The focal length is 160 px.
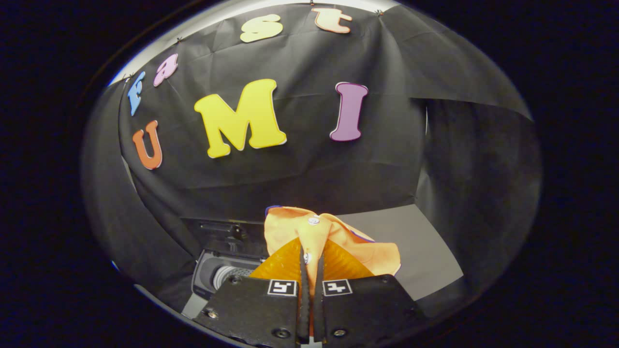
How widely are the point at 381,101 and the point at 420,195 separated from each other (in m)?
0.575

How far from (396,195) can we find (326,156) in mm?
445

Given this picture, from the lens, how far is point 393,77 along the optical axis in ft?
1.494

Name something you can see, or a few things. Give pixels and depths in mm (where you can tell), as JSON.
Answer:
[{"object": "orange shirt", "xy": [333, 241]}, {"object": "washer", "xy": [220, 270], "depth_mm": 443}, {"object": "desk", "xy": [416, 251], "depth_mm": 411}]

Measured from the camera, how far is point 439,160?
506 millimetres

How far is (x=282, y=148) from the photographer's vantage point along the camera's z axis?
23.74 inches

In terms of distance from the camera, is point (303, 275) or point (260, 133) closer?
point (303, 275)

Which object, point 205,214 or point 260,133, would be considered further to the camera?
point 205,214

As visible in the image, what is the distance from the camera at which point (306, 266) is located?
0.094m

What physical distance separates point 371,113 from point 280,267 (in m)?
0.645

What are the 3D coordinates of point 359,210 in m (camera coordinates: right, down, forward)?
(0.243, 0.215, 0.788)

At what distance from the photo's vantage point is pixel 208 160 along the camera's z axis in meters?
0.579

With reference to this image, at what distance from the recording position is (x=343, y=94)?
1.666 feet

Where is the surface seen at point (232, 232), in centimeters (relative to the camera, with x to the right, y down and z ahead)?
(-23.8, 19.0, 38.4)

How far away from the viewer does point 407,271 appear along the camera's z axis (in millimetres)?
344

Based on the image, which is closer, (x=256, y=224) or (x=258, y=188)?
(x=256, y=224)

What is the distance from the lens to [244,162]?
61.0 cm

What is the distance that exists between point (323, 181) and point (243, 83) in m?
0.587
